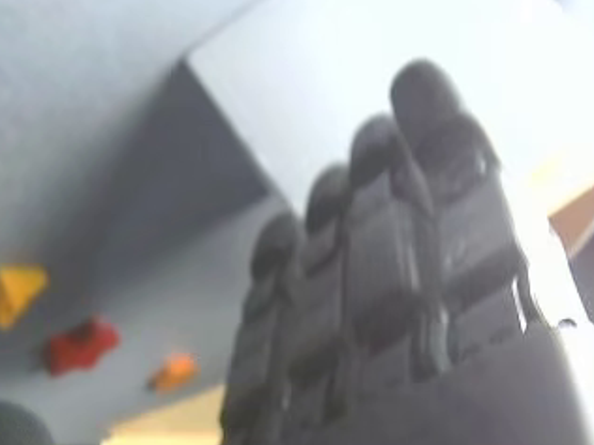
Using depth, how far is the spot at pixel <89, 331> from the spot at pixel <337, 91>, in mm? 289
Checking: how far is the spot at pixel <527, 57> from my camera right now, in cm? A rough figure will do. 28
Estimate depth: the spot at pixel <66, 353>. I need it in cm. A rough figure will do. 46
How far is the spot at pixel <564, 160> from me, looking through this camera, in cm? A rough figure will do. 25
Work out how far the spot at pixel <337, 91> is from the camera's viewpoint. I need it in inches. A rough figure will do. 11
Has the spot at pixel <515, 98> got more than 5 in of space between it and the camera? Yes
